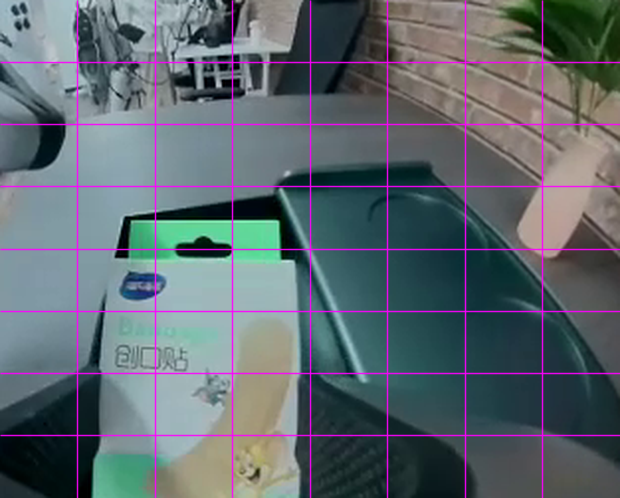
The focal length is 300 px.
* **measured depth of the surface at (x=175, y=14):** 131.7 centimetres.
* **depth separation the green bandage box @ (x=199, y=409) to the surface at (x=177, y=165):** 29.9 centimetres.
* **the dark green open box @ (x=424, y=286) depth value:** 17.0 centimetres.
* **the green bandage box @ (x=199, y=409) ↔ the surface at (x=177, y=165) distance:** 37.7 centimetres.
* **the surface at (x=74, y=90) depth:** 338.0 centimetres.
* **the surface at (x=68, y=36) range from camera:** 288.4 centimetres.
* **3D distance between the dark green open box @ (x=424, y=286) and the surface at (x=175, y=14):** 196.5 centimetres.
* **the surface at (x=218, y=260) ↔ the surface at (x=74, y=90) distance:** 556.5 centimetres.
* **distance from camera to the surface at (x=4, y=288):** 17.6 centimetres.
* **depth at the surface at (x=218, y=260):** 9.7 centimetres.
